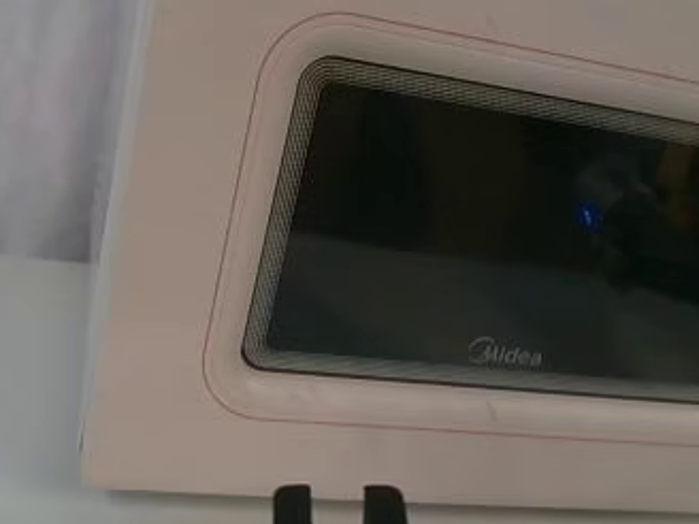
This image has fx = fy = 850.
From the camera, the surface at (45, 177) is more distant than the surface at (695, 201) by 245 mm.
From the camera, the surface at (553, 518) is more distant than the closed microwave door at (531, 256) by 62 mm.
From the camera, the surface at (152, 403) is more distant than the surface at (156, 50) by 58 mm.
The surface at (275, 216) is at a depth of 301 mm.
The camera sees the surface at (361, 316) at a depth of 334 mm.
The estimated distance from the closed microwave door at (531, 256) to the surface at (275, 216) is 109 mm.
The vector from the surface at (553, 518) to the surface at (152, 403) has a length of 201 mm.
